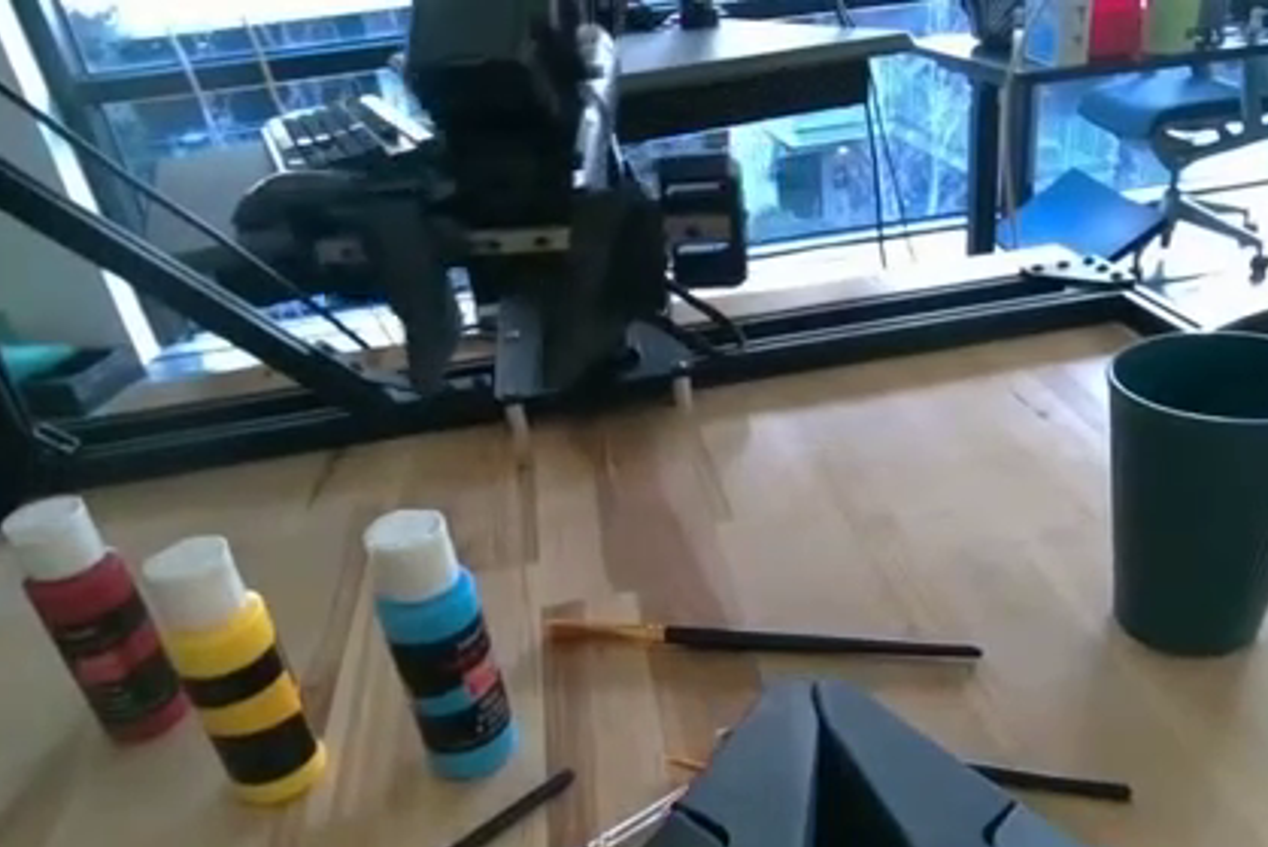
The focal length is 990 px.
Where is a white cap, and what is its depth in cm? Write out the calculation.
Position in the image: (414, 557)
Edge pixels: (400, 510), (422, 598)
Size in pixels = √((422 − 400)² + (598 − 510)²) = 91 px
Physical size ≈ 3.1 cm
Depth = focal length × physical size / size in pixels = 990 × 3.1 / 91 = 33.7 cm
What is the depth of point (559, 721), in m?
0.383
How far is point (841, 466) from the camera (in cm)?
53.9
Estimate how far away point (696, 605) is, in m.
0.440
